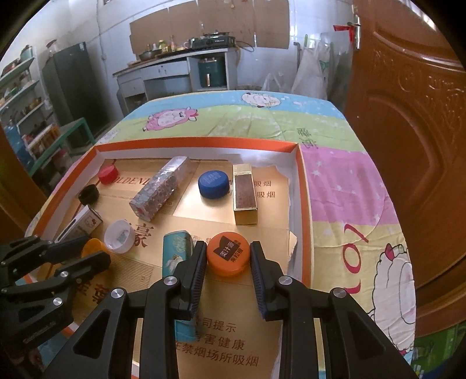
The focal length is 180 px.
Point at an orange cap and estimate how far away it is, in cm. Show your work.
Position in the image: (229, 249)
Edges: (228, 231), (228, 276)
Span in the image = 276 − 231 = 45 px
Physical span ≈ 3.0 cm
Distance from the camera = focal length × physical span ÷ span in the image = 180 × 3.0 ÷ 45 = 12.0 cm
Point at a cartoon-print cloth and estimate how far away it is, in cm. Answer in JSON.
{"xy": [360, 244], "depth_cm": 12.9}
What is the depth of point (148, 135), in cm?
28.4
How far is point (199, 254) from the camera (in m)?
0.104
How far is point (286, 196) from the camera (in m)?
0.159
